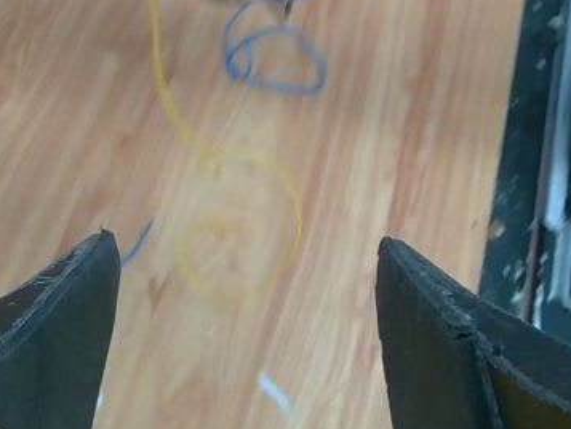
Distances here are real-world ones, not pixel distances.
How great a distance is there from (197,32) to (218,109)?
2.72 inches

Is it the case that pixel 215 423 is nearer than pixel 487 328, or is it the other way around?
pixel 487 328

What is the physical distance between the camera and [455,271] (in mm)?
475

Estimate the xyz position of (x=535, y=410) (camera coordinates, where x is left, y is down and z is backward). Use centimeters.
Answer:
(-2.5, 1.9, -7.1)

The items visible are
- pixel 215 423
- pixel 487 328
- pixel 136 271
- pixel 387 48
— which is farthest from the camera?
pixel 387 48

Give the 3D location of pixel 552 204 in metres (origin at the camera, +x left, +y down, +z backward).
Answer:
(-0.189, -0.008, -0.502)

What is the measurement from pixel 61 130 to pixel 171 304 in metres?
0.148

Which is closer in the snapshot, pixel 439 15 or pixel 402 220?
pixel 402 220

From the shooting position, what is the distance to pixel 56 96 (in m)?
0.485

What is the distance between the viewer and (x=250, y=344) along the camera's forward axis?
1.442 ft

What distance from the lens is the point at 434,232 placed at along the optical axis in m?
0.483

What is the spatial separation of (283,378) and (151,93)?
221mm

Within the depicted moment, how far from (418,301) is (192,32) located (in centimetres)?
44.3

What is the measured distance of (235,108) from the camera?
500 mm

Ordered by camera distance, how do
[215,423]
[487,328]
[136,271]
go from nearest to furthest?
[487,328] → [215,423] → [136,271]

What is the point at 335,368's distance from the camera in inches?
17.36

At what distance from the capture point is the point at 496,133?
0.518 metres

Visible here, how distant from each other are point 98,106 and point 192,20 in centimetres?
10.2

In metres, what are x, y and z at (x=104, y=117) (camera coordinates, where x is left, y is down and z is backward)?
(0.129, -0.069, -0.484)

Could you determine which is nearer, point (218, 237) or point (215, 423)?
point (215, 423)

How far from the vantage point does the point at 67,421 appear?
109 mm

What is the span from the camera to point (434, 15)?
553mm

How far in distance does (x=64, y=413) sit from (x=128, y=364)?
33.1cm
